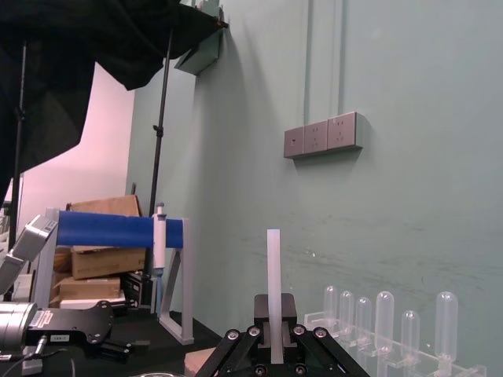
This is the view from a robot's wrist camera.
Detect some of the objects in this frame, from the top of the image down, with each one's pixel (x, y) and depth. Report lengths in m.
black cloth: [65, 38], 1.152 m
black metal pole: [159, 128], 1.201 m
wall power socket: [343, 133], 0.796 m
cardboard box: [87, 261], 1.755 m
cardboard box: [70, 288], 1.635 m
clear test tube: [330, 294], 0.327 m
clear test tube: [346, 305], 0.309 m
clear test tube: [384, 310], 0.268 m
clear test tube: [410, 320], 0.250 m
clear test tube: [363, 321], 0.289 m
clear test tube rack: [368, 337], 0.287 m
clear test tube: [446, 341], 0.236 m

